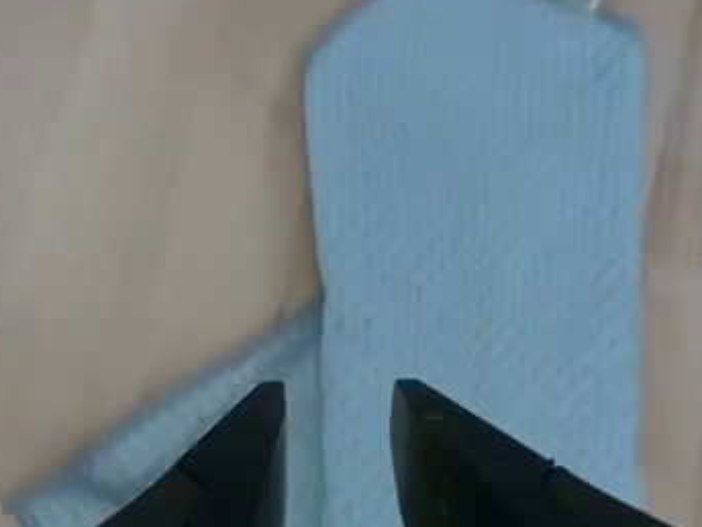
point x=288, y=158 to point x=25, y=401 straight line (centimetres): 12.6
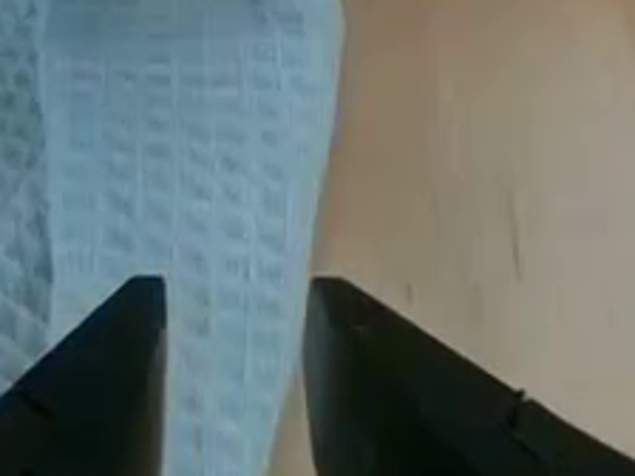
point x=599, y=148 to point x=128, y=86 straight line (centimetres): 10.6
